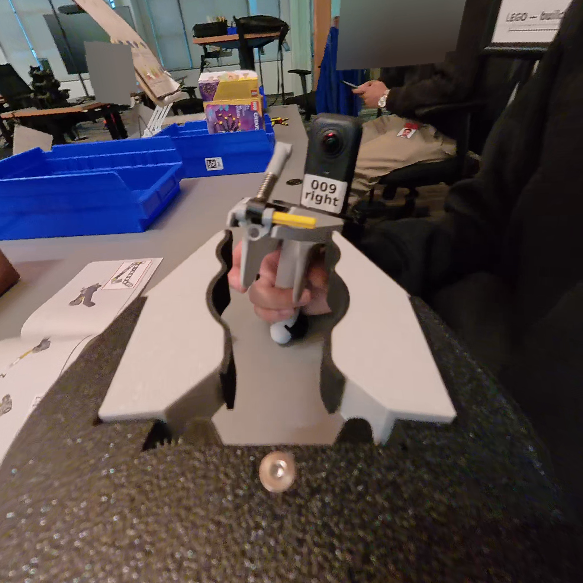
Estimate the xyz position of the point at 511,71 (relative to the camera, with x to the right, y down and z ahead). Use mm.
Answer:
(710, -719, 935)

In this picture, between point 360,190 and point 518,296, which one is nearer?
point 518,296

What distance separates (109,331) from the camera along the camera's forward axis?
8.1cm

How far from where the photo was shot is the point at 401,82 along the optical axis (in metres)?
1.210

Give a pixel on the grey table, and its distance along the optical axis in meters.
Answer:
[193,218], 0.493 meters

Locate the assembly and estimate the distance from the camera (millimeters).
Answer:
[257,218], 133 millimeters

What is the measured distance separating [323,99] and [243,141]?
2262 mm

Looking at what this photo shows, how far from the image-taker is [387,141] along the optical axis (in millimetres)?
1219

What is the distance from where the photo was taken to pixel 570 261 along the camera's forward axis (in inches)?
7.88

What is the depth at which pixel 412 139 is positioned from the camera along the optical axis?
1195 millimetres

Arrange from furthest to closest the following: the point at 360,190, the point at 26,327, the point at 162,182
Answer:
1. the point at 360,190
2. the point at 162,182
3. the point at 26,327

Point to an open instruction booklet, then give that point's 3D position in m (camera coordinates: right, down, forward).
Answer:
(89, 295), at (-0.236, 0.002, 0.343)

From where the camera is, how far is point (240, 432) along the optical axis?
0.221m

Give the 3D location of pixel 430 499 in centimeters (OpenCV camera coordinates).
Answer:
(2.2, 3.2, 5.1)

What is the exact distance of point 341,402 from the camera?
76 mm

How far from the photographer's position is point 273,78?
438.0cm

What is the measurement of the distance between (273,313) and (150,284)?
0.193m

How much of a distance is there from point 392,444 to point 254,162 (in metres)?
0.749

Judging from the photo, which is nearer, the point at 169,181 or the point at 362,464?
the point at 362,464

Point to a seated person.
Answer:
(406,140)

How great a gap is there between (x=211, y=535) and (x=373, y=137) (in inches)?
57.68
